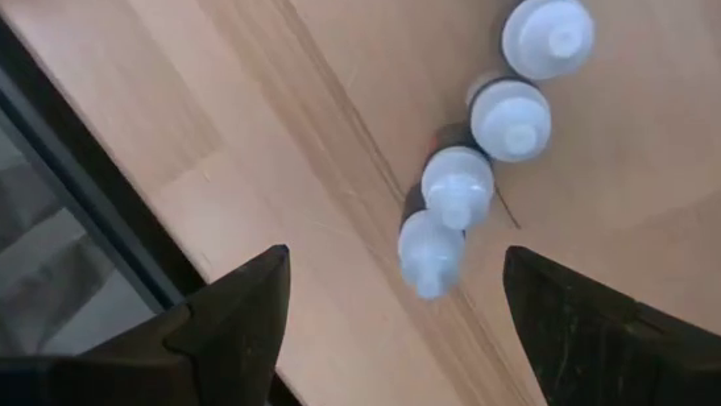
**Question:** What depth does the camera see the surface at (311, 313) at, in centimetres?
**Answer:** 17.1 cm

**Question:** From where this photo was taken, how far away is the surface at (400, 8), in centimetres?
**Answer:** 12.1 cm

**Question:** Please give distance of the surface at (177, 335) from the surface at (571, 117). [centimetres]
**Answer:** 11.6 cm

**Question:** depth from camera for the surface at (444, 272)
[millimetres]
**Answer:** 104 mm

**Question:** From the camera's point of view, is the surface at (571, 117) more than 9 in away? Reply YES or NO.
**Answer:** NO

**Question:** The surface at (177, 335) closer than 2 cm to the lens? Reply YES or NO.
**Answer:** NO

